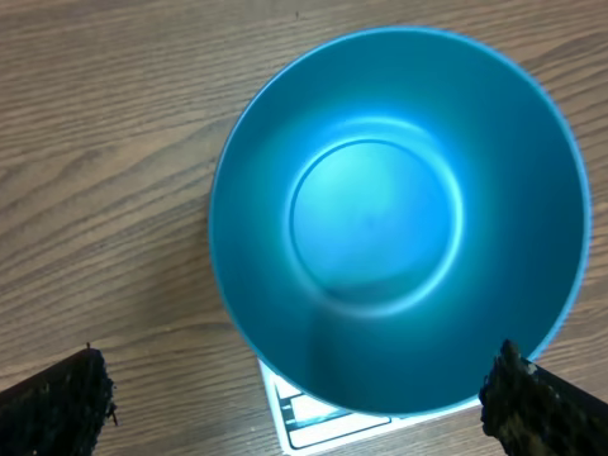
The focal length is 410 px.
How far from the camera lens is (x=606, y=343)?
0.980 feet

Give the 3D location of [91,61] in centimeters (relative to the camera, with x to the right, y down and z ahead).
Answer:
(-13.3, -10.4, 25.7)

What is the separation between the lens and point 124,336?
0.867ft

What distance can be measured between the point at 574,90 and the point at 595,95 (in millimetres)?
17

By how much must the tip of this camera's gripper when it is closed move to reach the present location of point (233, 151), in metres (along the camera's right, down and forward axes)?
(-0.029, -0.066, 0.080)

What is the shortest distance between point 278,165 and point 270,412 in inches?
6.59

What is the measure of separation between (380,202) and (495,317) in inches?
3.40

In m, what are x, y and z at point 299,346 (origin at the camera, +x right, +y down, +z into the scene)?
(-0.002, 0.058, 0.201)

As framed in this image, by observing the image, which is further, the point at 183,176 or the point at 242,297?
the point at 183,176

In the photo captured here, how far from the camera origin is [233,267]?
0.629 ft

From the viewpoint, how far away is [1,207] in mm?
255

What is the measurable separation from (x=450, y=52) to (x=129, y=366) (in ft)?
0.842

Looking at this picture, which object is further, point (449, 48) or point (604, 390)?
point (604, 390)

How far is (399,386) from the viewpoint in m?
0.195

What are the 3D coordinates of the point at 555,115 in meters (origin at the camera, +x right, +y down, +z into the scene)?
(0.109, -0.048, 0.176)

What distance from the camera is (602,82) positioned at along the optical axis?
0.292m

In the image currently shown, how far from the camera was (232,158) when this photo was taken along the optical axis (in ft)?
0.581

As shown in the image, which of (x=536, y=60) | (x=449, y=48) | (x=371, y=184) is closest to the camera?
(x=449, y=48)

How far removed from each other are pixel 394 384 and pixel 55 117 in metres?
0.253

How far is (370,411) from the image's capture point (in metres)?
0.176

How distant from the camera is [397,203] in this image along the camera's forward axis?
24.0 centimetres

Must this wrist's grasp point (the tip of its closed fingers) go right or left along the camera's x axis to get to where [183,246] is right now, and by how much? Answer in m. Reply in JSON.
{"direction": "left", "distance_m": 0.078}

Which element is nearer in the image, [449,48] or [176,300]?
[449,48]

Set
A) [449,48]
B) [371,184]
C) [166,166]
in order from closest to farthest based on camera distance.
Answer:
[449,48] < [371,184] < [166,166]

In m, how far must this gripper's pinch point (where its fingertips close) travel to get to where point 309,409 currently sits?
0.185

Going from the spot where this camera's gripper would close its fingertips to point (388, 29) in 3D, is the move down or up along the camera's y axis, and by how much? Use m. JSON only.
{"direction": "up", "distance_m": 0.114}

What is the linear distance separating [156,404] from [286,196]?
0.534 ft
